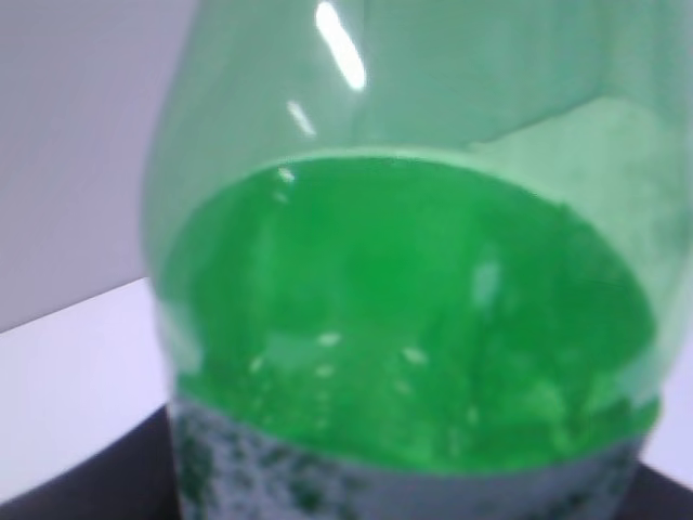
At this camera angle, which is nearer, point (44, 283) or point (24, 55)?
point (24, 55)

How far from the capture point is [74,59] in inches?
8.71

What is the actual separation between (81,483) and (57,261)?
221mm

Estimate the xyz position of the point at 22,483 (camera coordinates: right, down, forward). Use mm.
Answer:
(-122, 91, 202)

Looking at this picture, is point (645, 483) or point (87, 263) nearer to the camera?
point (645, 483)

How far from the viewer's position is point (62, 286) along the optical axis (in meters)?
0.27

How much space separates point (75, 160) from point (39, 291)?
2.71 inches

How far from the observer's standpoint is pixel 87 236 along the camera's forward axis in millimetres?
265

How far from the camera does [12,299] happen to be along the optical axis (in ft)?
0.83

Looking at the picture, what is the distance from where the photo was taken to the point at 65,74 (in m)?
0.22

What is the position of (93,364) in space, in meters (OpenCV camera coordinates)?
(-0.119, 0.057, 0.252)

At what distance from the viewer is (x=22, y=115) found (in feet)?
0.72

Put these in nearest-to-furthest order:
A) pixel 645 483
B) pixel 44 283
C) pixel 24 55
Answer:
pixel 645 483 < pixel 24 55 < pixel 44 283

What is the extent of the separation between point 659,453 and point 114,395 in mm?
246

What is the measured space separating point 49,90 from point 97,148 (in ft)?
0.11

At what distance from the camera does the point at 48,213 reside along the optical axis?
0.25m

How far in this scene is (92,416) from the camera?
0.761 feet

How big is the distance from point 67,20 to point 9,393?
159 millimetres

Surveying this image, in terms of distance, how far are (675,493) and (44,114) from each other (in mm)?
246

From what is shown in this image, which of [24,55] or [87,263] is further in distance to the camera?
[87,263]

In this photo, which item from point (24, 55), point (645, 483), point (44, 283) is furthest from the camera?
point (44, 283)

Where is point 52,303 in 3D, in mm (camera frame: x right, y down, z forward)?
(-148, 31, 270)

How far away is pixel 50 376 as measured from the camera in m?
0.24
